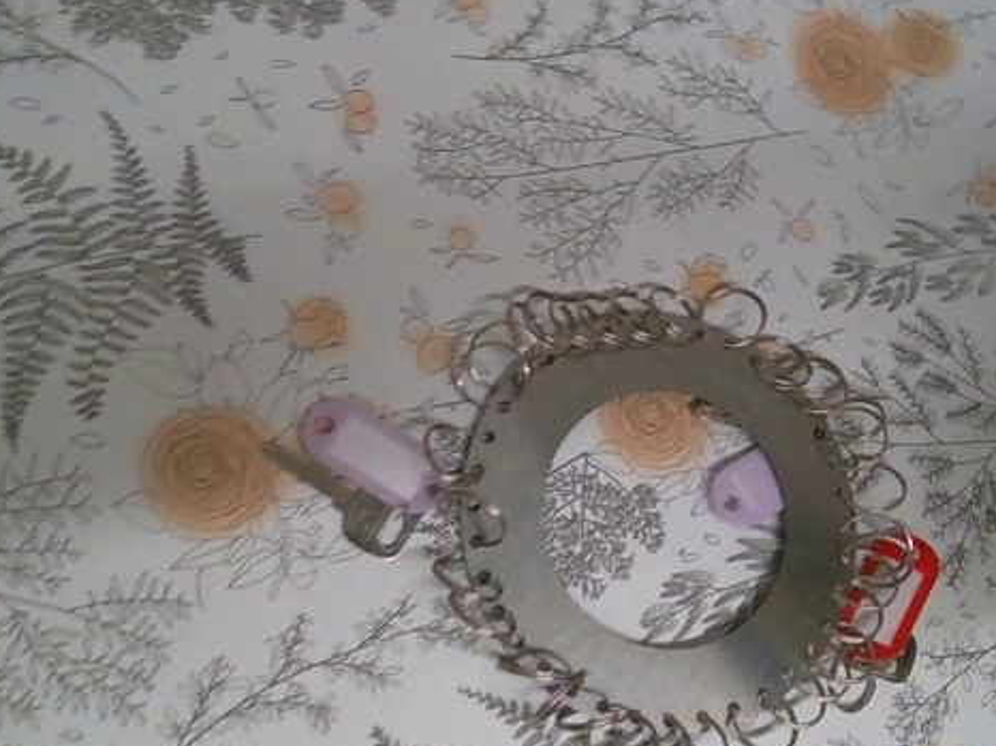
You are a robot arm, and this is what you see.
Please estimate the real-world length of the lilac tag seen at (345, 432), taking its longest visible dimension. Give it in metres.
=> About 0.046 m, I think.
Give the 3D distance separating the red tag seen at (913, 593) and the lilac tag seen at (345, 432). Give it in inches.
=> Around 7.9 in, point to point.
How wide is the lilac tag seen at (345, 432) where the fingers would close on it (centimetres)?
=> Somewhere near 2.1 cm.
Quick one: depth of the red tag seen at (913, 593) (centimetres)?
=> Estimated at 28.5 cm.
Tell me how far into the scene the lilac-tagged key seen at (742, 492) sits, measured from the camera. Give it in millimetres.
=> 284 mm from the camera.
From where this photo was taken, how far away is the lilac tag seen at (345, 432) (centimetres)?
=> 25.9 cm from the camera.
